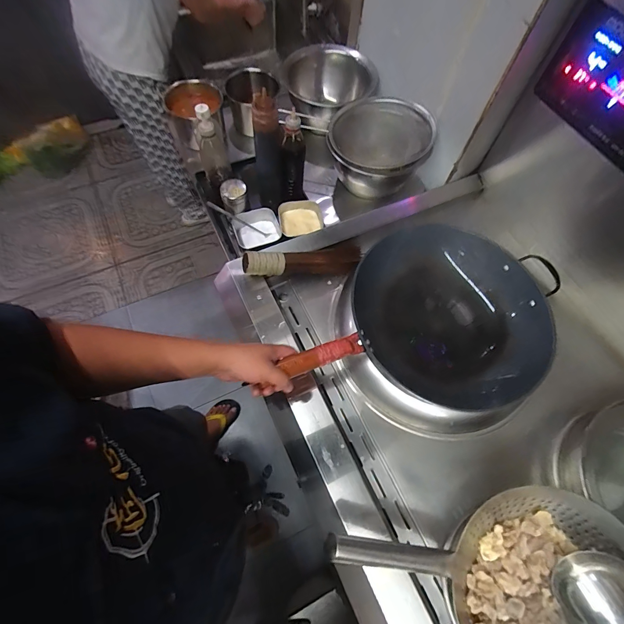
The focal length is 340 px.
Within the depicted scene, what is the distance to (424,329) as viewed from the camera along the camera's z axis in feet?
2.199

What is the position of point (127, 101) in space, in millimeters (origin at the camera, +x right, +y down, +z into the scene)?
(-555, -636, 1020)

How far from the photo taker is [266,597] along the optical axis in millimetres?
1154

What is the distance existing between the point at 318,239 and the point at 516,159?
1.869 ft

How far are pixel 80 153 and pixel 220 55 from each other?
0.818 metres

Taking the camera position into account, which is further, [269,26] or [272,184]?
[269,26]

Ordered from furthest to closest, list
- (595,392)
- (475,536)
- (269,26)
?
1. (269,26)
2. (595,392)
3. (475,536)

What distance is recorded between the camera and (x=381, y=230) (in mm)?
808

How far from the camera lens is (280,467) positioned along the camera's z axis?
137.8 cm

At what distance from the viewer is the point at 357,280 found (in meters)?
0.639

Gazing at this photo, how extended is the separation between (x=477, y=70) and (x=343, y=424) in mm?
768

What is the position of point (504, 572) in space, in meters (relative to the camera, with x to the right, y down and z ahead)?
(0.302, 0.409, 0.531)

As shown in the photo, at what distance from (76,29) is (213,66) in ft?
1.729

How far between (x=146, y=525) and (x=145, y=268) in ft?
4.927

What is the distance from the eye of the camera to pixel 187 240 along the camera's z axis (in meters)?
1.669

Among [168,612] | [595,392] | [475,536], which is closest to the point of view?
[168,612]

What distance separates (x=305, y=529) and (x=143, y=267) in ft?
4.338

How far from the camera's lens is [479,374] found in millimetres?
621

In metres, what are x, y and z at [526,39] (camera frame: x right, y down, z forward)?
(0.367, -0.466, 0.578)

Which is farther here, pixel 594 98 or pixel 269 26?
pixel 269 26

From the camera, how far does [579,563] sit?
507mm

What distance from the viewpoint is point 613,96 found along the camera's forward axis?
56.3 centimetres
